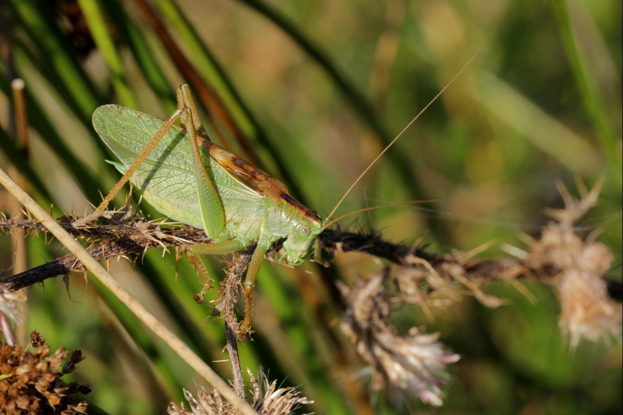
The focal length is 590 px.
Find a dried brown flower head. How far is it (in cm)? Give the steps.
Position in the image: (259, 402)
Edge pixels: (169, 405), (313, 401)
Size in the image = sqrt((313 - 169)^2 + (405 - 401)^2) = 144 px
True size: about 2.3 cm
Distance = focal length * true size / size in the image = 590 * 2.3 / 144 = 9.4 cm
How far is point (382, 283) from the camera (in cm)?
13.4
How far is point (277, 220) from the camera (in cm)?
13.1
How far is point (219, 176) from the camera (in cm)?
13.3
